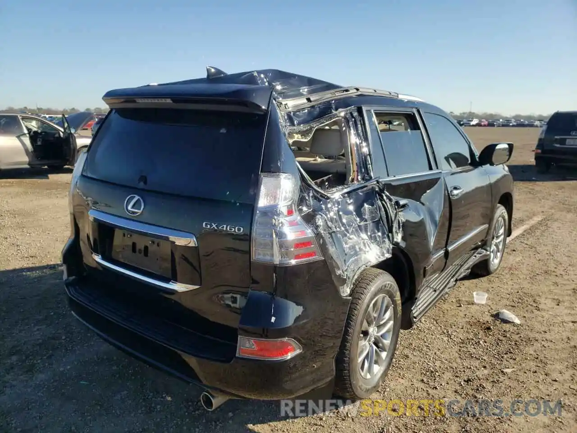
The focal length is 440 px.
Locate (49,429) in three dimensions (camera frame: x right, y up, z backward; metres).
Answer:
(-1.37, -1.22, -2.54)

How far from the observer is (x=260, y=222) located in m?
2.09

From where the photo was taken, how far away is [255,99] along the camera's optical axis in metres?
2.19

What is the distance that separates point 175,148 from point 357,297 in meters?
1.34

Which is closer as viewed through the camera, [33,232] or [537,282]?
[537,282]

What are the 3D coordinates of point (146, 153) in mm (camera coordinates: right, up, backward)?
(-827, 367, -2580)

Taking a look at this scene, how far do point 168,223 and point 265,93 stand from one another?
83 cm

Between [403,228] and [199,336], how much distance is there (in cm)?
152

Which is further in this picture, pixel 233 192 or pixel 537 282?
pixel 537 282

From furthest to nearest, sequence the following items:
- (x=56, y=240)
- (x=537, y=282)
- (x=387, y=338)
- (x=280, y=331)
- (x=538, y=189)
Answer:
(x=538, y=189), (x=56, y=240), (x=537, y=282), (x=387, y=338), (x=280, y=331)

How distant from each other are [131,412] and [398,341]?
2.09 m

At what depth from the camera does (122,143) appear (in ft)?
9.06

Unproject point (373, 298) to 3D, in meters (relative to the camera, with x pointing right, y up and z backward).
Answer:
(0.51, -0.50, -2.66)

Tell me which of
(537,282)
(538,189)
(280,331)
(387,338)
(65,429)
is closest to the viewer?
(280,331)

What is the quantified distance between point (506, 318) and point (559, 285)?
1.30 m

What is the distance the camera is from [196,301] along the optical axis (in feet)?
7.55

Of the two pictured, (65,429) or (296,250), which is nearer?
(296,250)

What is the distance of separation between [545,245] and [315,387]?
17.6 ft

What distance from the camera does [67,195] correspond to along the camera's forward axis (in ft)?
31.0

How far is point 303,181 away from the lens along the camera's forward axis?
2.30m

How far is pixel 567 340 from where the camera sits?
3.70 meters

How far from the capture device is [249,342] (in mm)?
2092

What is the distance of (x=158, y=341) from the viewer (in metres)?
2.32
